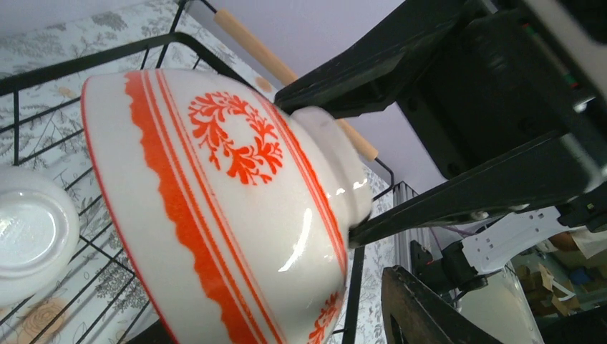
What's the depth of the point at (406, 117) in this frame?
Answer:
Depth: 17.1 centimeters.
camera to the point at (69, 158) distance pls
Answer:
Depth: 34.6 centimeters.
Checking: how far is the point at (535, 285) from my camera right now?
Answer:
About 303.2 centimeters from the camera.
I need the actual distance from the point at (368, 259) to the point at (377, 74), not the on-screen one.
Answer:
Estimated: 52.2 centimeters.
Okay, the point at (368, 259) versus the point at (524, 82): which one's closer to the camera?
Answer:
The point at (524, 82) is the nearer one.
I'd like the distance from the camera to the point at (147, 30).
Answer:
55.6 centimeters from the camera.
